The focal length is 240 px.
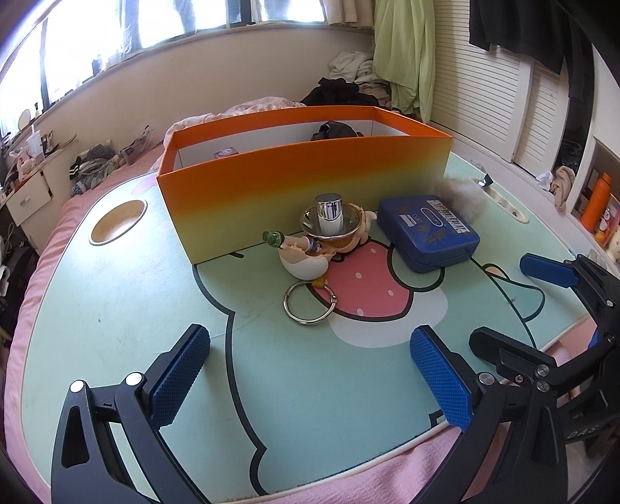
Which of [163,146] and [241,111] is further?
[163,146]

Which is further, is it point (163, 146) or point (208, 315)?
point (163, 146)

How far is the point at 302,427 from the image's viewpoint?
0.280 feet

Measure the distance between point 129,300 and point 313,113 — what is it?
24.9cm

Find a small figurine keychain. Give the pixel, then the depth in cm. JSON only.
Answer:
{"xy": [310, 260], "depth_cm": 12.7}

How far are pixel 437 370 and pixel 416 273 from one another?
7.9cm

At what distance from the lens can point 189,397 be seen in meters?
0.09

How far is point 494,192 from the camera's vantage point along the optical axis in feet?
0.82

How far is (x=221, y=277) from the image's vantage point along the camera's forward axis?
0.471 feet

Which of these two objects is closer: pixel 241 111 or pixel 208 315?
pixel 208 315

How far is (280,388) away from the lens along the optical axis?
3.86 inches

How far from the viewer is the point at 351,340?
11.5 centimetres

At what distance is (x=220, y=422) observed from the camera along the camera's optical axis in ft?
0.28

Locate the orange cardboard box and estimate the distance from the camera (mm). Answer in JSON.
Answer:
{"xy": [306, 186], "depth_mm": 144}

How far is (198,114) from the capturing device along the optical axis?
100.8 cm

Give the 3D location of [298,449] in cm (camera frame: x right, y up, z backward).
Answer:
(-0.4, -8.1, -7.8)

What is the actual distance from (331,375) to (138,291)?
136mm

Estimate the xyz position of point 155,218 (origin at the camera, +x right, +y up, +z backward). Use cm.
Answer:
(-14.7, 3.9, -19.2)

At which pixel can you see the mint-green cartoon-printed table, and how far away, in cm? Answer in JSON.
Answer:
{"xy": [116, 295], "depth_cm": 13.0}

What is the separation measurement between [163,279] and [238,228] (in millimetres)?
65
